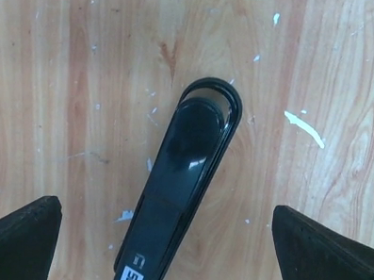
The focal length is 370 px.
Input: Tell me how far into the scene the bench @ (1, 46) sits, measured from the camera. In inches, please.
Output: 10.1 inches.
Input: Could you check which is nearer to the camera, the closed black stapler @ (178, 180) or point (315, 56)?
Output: The closed black stapler @ (178, 180).
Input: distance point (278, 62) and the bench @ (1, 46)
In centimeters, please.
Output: 19.1 centimeters.
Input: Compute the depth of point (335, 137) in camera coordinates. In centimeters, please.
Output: 24.3 centimeters.
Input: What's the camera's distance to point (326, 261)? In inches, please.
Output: 3.8 inches.
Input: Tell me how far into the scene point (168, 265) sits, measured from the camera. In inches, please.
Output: 10.0 inches.
